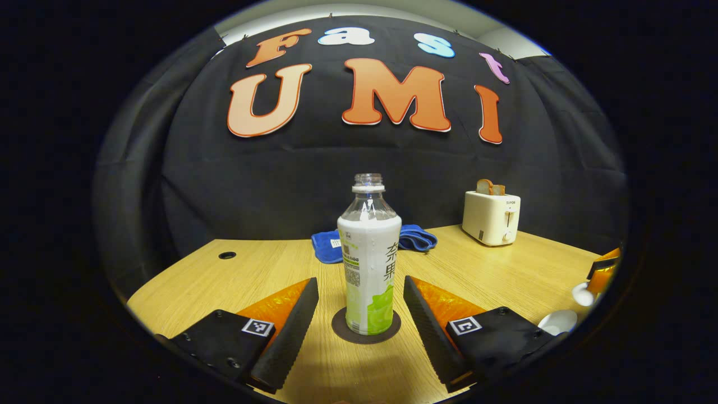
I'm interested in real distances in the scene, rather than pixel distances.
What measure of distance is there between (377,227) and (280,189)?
42.0 centimetres

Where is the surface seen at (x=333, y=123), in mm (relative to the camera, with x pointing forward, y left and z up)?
(437, 68, 251)

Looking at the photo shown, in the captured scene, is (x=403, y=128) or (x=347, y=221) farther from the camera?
(x=403, y=128)

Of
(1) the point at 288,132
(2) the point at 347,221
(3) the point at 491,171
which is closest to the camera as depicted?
(2) the point at 347,221

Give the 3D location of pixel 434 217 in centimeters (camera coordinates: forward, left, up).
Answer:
(57.5, -26.0, -4.8)

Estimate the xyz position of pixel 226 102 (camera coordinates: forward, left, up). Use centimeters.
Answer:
(37.7, 44.3, 39.3)

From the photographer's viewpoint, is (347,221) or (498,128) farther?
(498,128)

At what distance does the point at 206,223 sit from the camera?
452 mm

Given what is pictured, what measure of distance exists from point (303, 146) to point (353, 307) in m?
0.440

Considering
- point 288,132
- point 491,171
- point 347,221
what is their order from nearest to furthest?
point 347,221, point 288,132, point 491,171

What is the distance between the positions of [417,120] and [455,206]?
35.6 cm

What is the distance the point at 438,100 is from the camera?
1.450 feet

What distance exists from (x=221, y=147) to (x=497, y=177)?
3.249 ft

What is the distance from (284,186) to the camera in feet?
1.539

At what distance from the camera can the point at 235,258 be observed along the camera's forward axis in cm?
35.2

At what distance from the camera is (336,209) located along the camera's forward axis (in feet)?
1.682

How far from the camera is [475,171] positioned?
20.99 inches

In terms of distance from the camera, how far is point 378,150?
477 millimetres

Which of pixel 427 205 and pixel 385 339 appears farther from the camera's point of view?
pixel 427 205

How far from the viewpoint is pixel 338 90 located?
0.412 meters

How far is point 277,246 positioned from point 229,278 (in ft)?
0.675

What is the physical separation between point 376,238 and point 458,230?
536 mm

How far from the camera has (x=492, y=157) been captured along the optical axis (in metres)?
0.521
